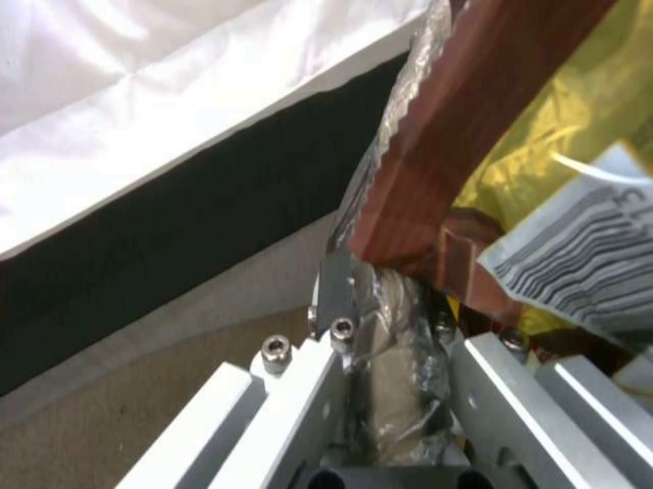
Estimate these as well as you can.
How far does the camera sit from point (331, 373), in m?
That's 0.086 m.
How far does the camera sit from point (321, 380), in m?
That's 0.081 m.
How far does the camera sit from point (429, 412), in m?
That's 0.094 m.
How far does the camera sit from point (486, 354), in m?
That's 0.085 m.
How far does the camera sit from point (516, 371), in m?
That's 0.080 m.
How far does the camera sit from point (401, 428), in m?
That's 0.092 m.
